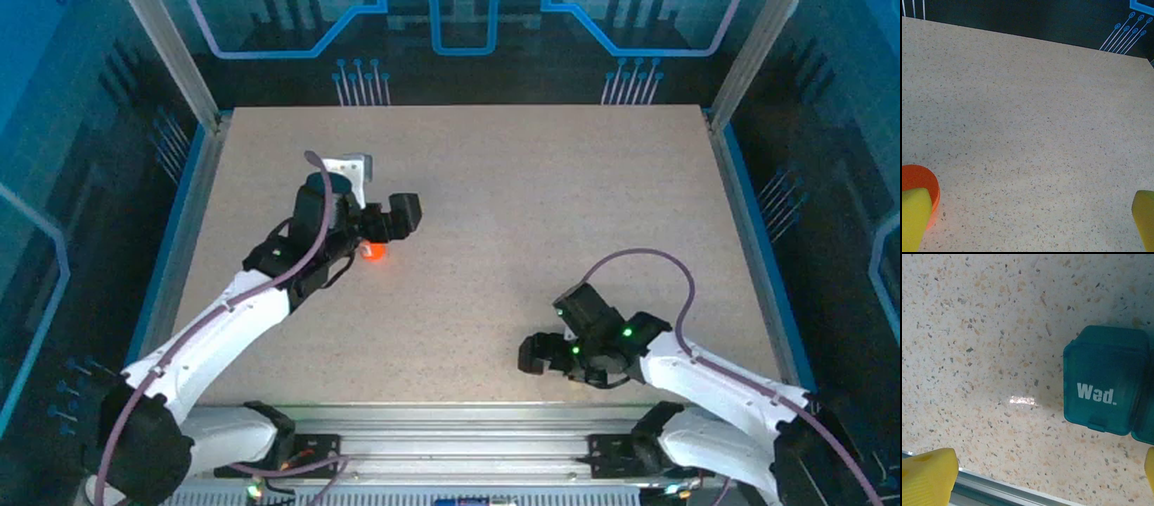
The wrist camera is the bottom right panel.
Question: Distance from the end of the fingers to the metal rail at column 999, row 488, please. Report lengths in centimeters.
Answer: about 8.3 cm

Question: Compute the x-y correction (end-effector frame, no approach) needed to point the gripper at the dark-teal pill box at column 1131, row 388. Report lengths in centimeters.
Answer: right by 2.8 cm / up by 3.8 cm

